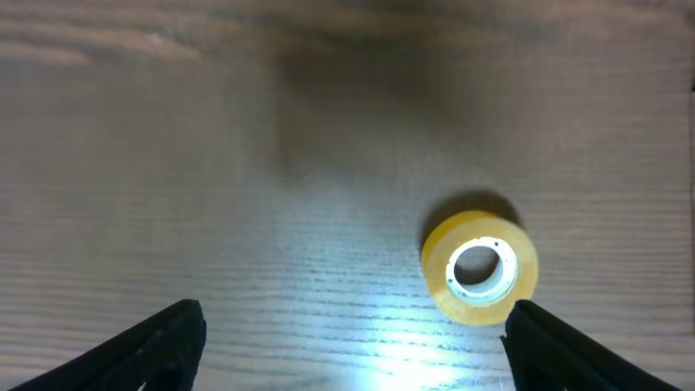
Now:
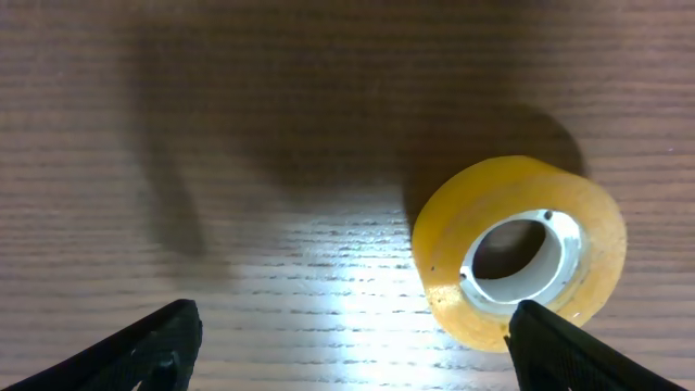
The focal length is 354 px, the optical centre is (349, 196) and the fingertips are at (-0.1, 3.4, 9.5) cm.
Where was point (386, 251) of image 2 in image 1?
[406, 266]
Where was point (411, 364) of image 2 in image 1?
[423, 345]
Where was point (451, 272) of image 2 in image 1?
[441, 273]
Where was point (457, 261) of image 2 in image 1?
[443, 266]
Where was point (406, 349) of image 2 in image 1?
[419, 333]
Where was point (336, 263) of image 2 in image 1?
[376, 273]
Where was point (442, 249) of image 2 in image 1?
[435, 259]
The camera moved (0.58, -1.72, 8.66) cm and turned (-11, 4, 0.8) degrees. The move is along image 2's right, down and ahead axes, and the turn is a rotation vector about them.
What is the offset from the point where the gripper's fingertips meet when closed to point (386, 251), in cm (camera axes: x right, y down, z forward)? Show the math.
Match in image 1: (406, 266)
Lens distortion: small
Without the rotation = (406, 266) rotated by (11, -4, -0.8) degrees = (380, 196)
Disparity in y = 196 - 251 = -55 px
Pixels from centre = 196 - 196 = 0 px
Depth = (focal length × move down - pixels from centre × move ahead) / disparity = (354 × (-1.72) - 0 × 8.66) / (-55) = (-608.88 - 0) / (-55) = -608.88 / (-55) = 11.1 cm
Right of the camera = (x - centre x) × depth / focal length = (386 - 349) × 11.1 / 354 = 1.2 cm
Down from the camera = (y - centre y) × depth / focal length = (251 - 196) × 11.1 / 354 = 1.7 cm
From the fingertips = (right, down, depth) - fingertips = (1.2, 1.7, 11.1) - (-0.1, 3.4, 9.5) = (1.3, -1.7, 1.6) cm
Between the fingers? no
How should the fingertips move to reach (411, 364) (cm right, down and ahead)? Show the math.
Match in image 1: (423, 345)
Lens distortion: small
Without the rotation = (423, 345) rotated by (11, -4, -0.8) degrees = (395, 268)
Disparity in y = 268 - 364 = -96 px
Pixels from centre = 268 - 196 = 72 px
Depth = (focal length × move down - pixels from centre × move ahead) / disparity = (354 × (-1.72) - 72 × 8.66) / (-96) = (-608.88 - 623.52) / (-96) = -1232.4 / (-96) = 12.8 cm
Right of the camera = (x - centre x) × depth / focal length = (411 - 349) × 12.8 / 354 = 2.2 cm
Down from the camera = (y - centre y) × depth / focal length = (364 - 196) × 12.8 / 354 = 6.1 cm
From the fingertips = (right, down, depth) - fingertips = (2.2, 6.1, 12.8) - (-0.1, 3.4, 9.5) = (2.3, 2.7, 3.3) cm
Between the fingers? no
